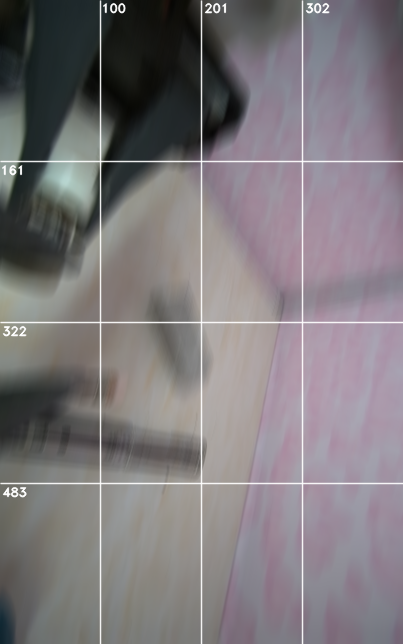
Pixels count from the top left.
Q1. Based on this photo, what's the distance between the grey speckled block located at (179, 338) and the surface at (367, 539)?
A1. Approx. 46.0 centimeters

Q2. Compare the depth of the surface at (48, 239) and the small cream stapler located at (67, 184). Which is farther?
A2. The small cream stapler located at (67, 184)

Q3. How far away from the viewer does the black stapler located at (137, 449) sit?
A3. Approx. 29.9 centimeters

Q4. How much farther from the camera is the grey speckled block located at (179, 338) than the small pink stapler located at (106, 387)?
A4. Approx. 12.8 centimeters

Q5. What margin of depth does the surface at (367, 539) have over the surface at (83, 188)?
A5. Approx. 28.9 centimeters

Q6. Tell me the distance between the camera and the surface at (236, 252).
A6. Approx. 63.9 centimeters

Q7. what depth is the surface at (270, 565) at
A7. Approx. 42.8 centimeters

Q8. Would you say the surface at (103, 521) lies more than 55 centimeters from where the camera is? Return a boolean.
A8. False

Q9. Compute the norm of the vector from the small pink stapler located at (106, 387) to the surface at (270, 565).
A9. Approx. 48.5 centimeters

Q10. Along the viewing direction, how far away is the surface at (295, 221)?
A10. Approx. 64.2 centimeters

